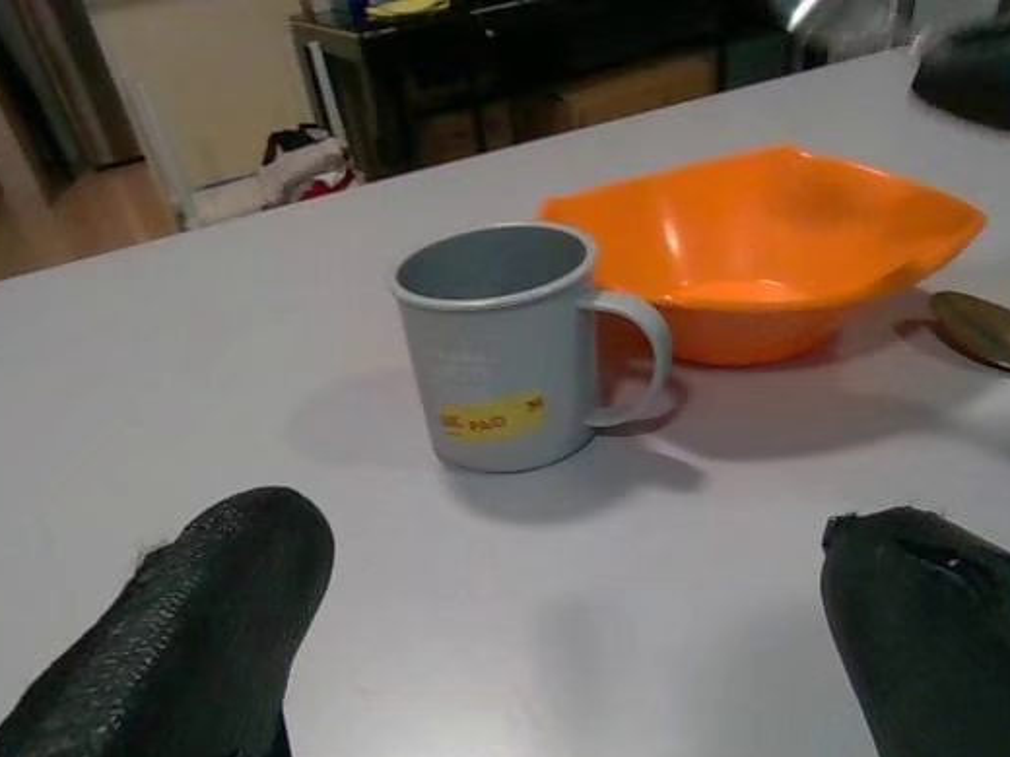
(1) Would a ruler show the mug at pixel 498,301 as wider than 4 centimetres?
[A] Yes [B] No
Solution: [A] Yes
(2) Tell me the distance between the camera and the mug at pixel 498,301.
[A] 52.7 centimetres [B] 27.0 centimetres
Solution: [B] 27.0 centimetres
